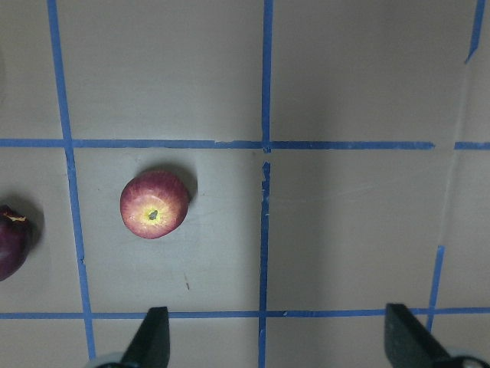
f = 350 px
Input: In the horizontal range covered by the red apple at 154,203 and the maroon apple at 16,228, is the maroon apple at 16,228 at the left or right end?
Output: Left.
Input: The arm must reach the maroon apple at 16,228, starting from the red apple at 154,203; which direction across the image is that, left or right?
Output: Left.
